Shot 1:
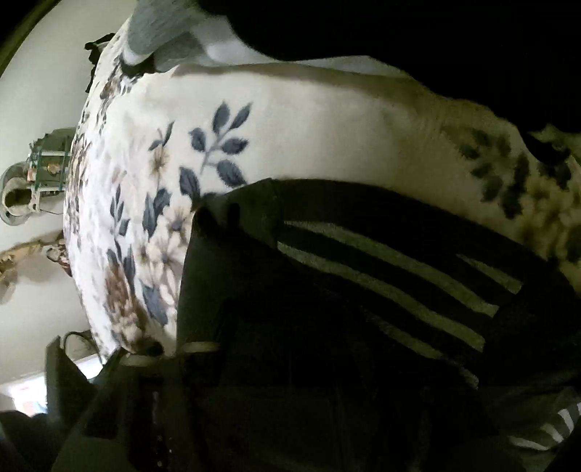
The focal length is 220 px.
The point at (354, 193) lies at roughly 90 mm from the camera.
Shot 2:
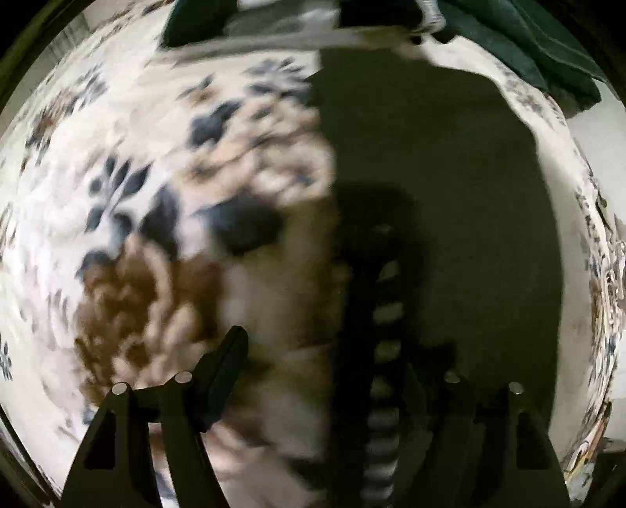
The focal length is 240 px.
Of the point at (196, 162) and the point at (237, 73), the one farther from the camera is the point at (237, 73).
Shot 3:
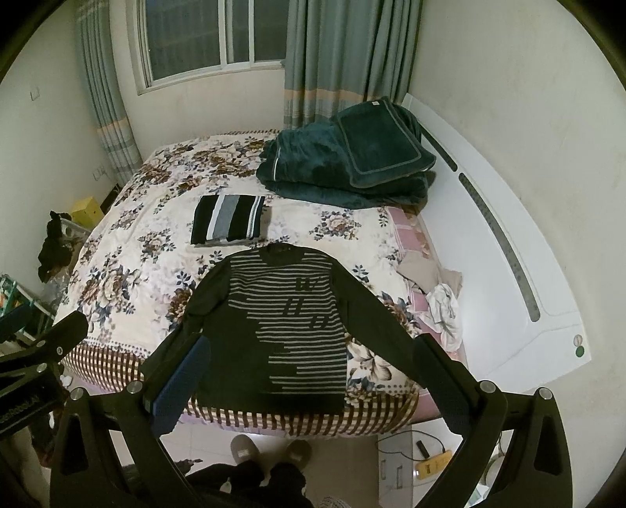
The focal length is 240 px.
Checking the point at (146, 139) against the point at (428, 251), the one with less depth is the point at (428, 251).
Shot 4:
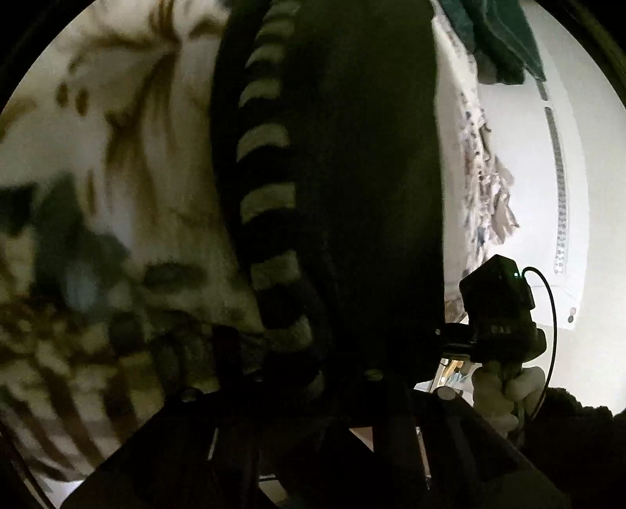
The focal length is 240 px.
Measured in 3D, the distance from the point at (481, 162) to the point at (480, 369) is 604 mm.
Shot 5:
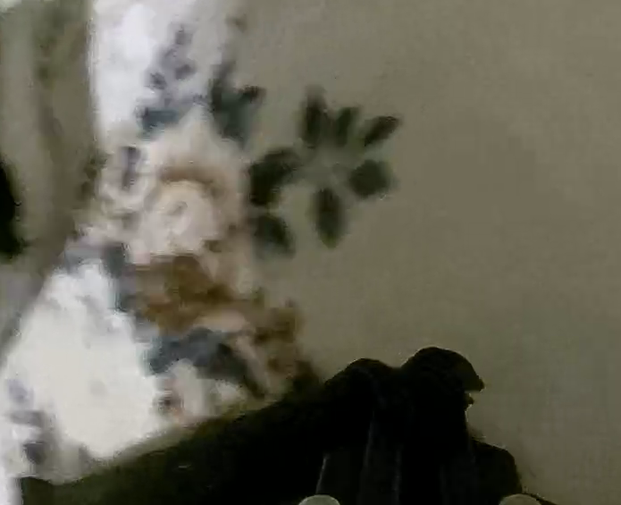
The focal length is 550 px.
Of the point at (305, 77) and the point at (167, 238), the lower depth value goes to the point at (305, 77).
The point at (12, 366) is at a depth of 410 mm.
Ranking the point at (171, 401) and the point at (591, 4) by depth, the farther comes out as the point at (171, 401).
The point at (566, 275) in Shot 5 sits 138 mm from the camera.
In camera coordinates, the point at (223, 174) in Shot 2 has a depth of 139 mm.
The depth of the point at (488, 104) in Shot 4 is 632 mm.
